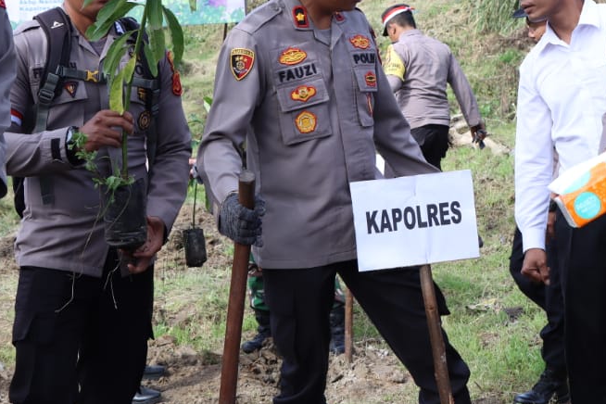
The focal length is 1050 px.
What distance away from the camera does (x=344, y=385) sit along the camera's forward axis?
564 cm

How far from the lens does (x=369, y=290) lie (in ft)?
11.9

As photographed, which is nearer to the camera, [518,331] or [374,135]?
[374,135]

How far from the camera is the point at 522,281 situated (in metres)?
5.33

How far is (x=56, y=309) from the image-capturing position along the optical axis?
138 inches

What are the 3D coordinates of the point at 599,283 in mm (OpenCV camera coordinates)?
(1138, 312, 4015)

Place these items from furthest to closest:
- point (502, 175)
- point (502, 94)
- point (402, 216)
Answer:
point (502, 94) > point (502, 175) > point (402, 216)

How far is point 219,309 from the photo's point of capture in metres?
7.20

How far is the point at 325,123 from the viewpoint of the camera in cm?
359

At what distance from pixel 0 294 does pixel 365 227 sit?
5.49 metres

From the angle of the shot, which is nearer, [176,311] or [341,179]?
[341,179]

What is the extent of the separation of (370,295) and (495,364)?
217 cm

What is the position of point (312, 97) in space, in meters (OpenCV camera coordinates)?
(0.03, -0.35, 3.57)

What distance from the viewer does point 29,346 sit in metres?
3.49

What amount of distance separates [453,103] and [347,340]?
7.88 m

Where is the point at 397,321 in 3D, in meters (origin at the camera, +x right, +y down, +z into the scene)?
(0.33, 0.41, 3.61)

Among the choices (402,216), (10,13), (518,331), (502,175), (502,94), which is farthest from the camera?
(502,94)

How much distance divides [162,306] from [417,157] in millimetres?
3915

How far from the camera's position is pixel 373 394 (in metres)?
5.44

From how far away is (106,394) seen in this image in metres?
3.68

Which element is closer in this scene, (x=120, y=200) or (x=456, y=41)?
(x=120, y=200)

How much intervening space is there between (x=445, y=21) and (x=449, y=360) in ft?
43.1

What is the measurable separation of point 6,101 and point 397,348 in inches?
60.7
